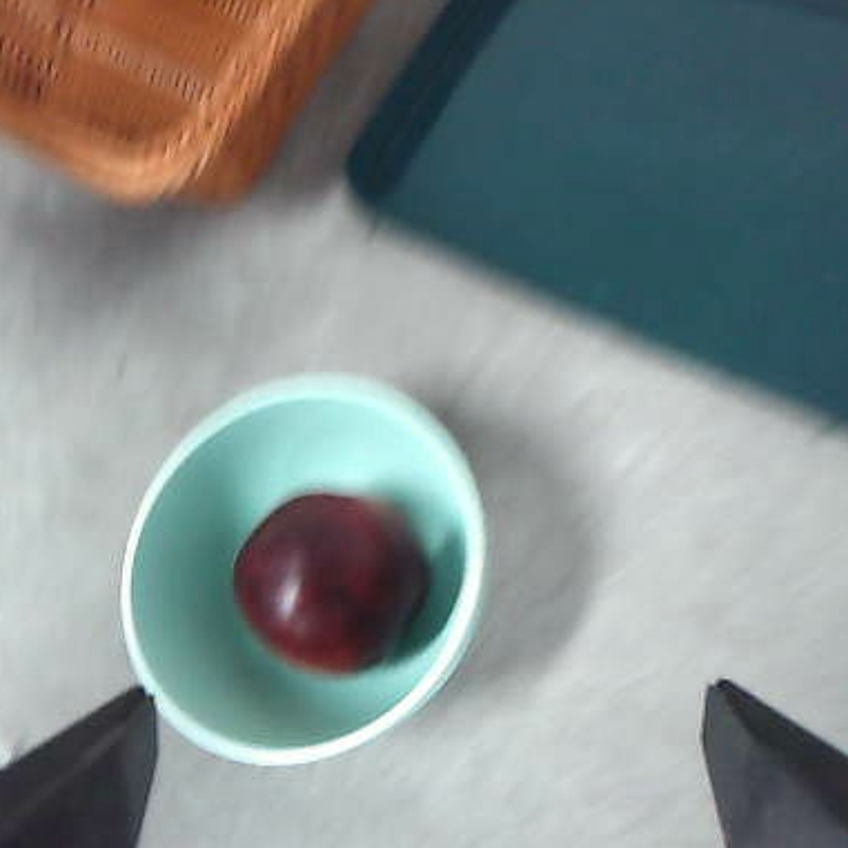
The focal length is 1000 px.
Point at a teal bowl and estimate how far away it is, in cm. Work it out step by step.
Position in the image: (314, 432)
Endpoints: (303, 377), (303, 762)
Apparent size = 762 - 377 = 385 px
Physical size ≈ 12.3 cm
Distance = focal length * physical size / apparent size = 1000 * 12.3 / 385 = 31.9 cm
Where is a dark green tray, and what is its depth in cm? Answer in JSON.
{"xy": [844, 194], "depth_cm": 34.4}
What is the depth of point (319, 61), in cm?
42.1
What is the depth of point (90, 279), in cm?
44.5
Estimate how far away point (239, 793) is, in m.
0.349
